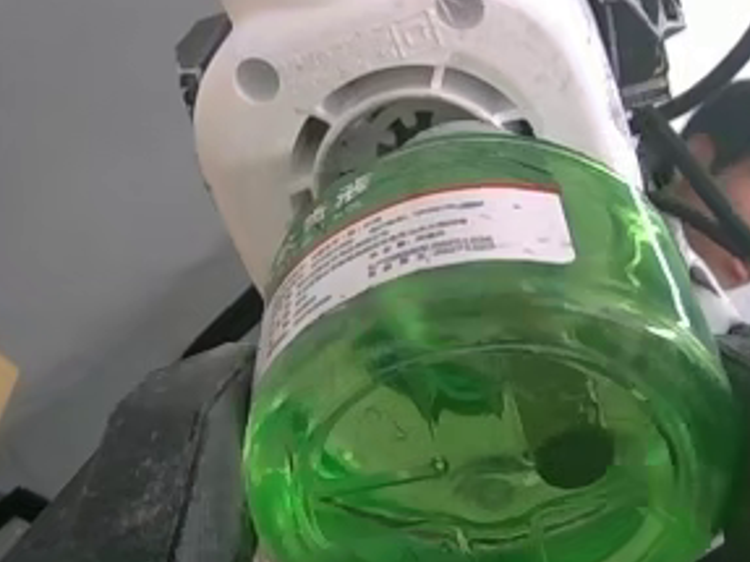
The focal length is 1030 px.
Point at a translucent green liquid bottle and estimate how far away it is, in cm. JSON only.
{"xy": [492, 435], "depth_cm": 9.0}
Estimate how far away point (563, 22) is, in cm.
12.0
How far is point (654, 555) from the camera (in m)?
0.095
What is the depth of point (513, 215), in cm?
9.1
